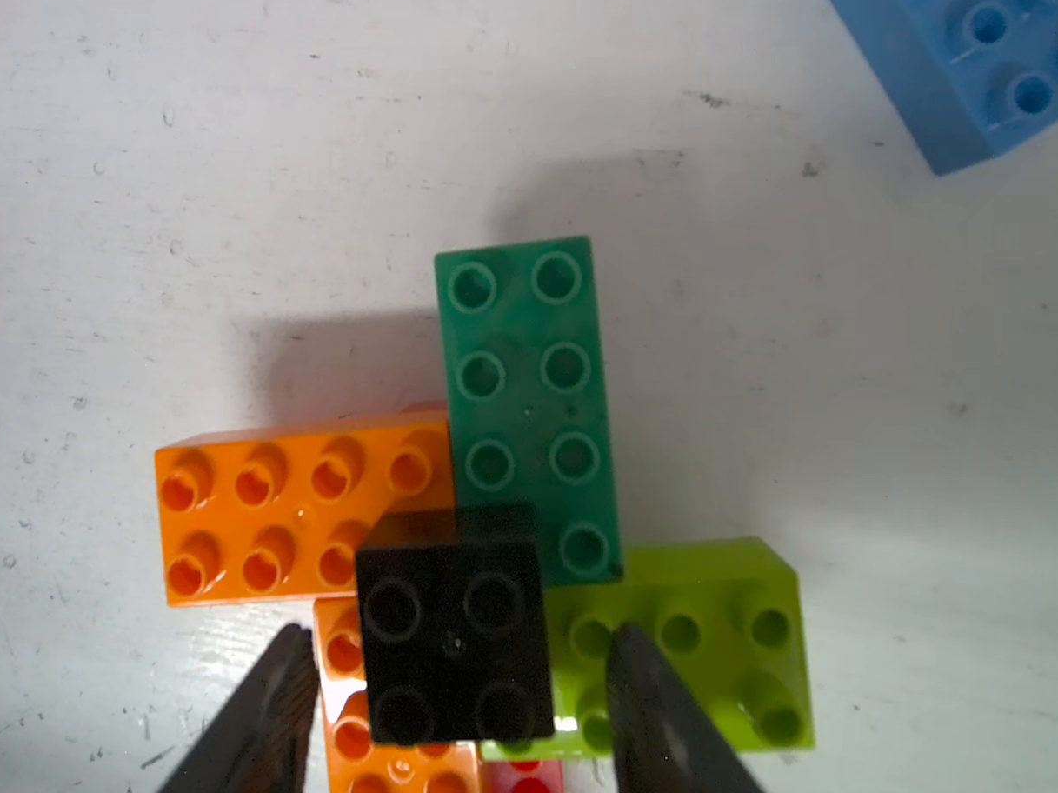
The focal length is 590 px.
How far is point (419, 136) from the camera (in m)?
0.16
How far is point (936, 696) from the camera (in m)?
0.14
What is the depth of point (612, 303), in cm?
15.2
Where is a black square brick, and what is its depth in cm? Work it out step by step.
Pixel: (453, 623)
Edges: (362, 637), (544, 620)
Size in pixels = √((544 - 362)² + (637 - 620)²) = 183 px
True size ≈ 3.0 cm
Depth = focal length × true size / size in pixels = 590 × 3.0 / 183 = 9.7 cm
